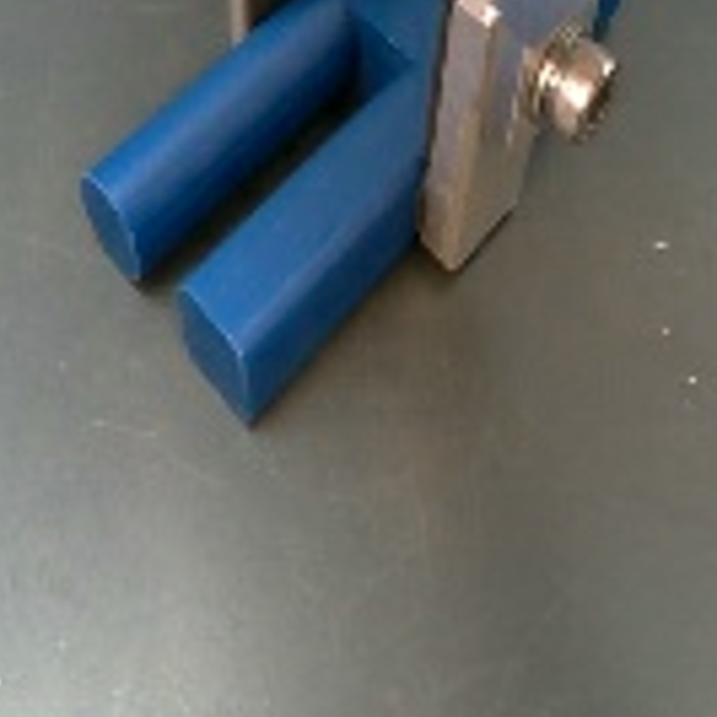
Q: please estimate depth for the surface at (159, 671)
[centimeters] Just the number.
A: 11.1
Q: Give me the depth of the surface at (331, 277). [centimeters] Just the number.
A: 13.0
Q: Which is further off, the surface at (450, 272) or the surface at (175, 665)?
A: surface at (450, 272)
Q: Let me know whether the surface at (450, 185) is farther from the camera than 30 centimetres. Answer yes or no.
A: No
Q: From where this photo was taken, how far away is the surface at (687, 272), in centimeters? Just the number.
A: 14.5
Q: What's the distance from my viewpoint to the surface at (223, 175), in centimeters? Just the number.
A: 14.3
